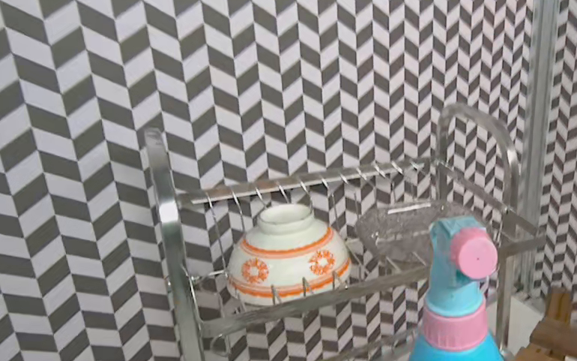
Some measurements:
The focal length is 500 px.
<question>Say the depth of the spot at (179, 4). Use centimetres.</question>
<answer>56 cm</answer>
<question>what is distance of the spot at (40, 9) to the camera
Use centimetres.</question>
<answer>52 cm</answer>
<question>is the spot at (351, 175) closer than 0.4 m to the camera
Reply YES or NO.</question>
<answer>NO</answer>
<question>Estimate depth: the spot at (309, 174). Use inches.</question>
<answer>26 in</answer>
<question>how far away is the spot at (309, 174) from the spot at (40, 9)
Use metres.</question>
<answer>0.29 m</answer>
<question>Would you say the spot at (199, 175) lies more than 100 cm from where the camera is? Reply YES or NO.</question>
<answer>NO</answer>
